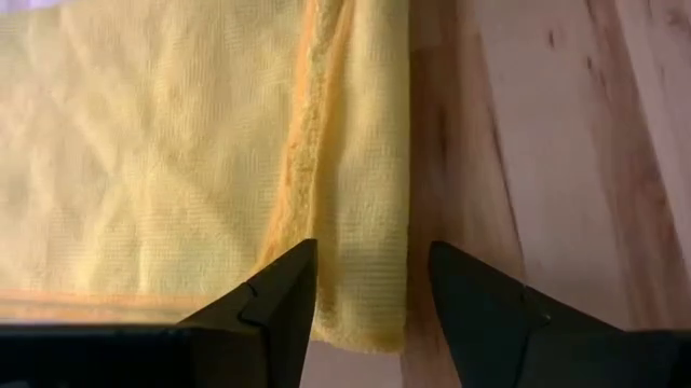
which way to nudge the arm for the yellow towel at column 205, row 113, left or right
Left
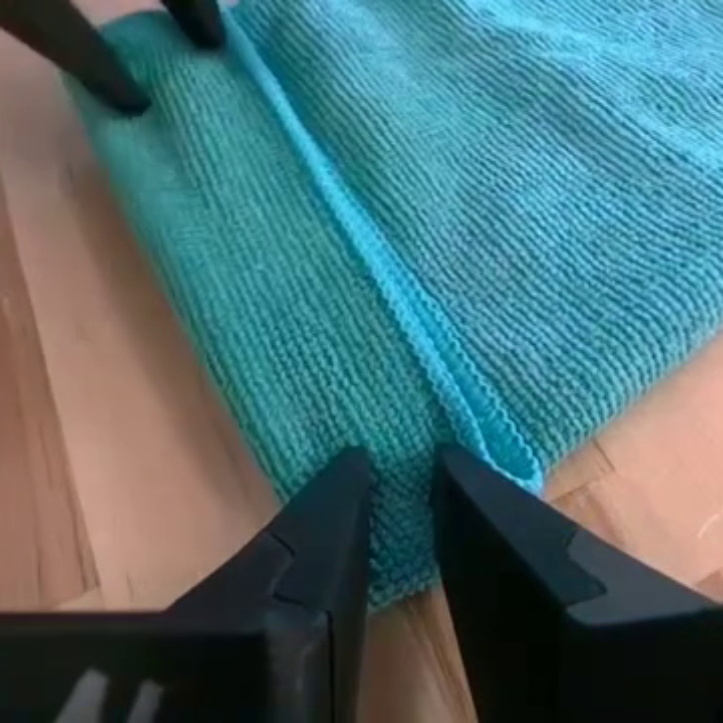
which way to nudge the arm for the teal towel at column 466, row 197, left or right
Right
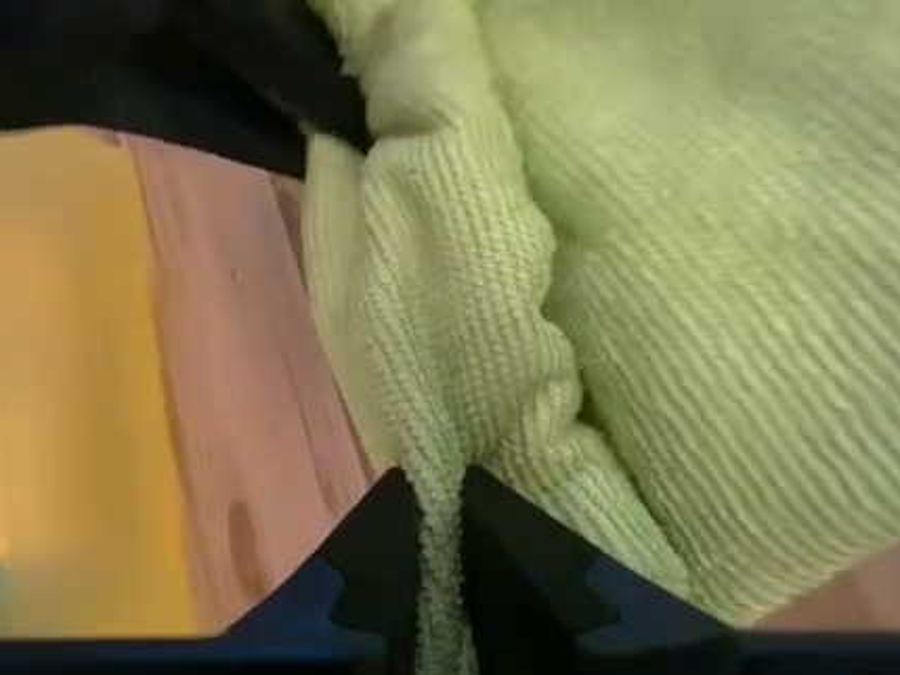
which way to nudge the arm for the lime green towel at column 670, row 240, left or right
Right
